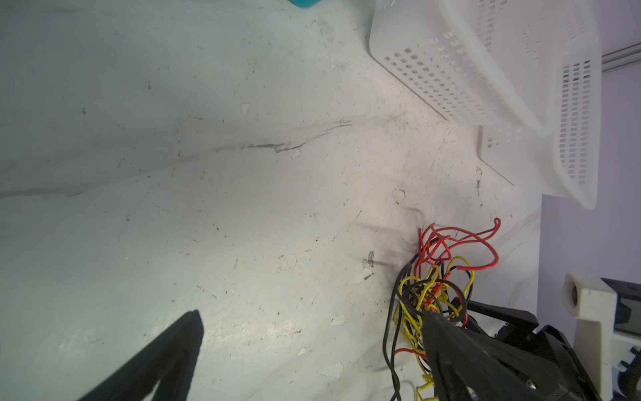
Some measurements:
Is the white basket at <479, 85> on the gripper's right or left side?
right
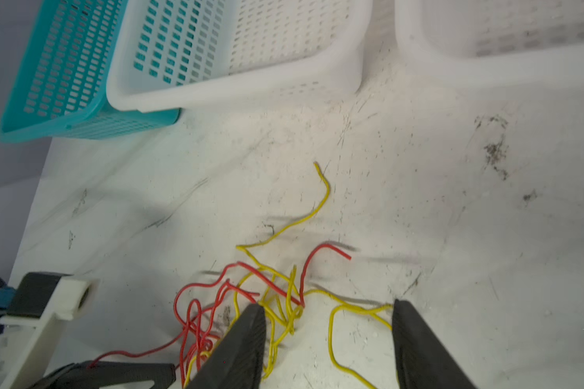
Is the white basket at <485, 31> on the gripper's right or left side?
right
